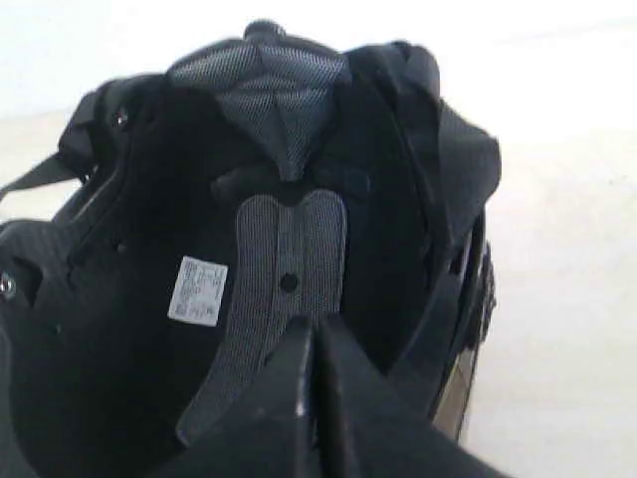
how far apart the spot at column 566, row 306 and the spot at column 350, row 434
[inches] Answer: Around 11.4 in.
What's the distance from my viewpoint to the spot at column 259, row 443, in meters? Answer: Around 0.067 m.
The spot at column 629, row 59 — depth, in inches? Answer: Around 21.2 in.
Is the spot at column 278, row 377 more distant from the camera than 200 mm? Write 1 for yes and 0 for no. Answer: 0
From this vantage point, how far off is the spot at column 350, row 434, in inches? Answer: Around 2.7 in.
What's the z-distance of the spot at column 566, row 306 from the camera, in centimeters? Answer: Around 31.2 cm.
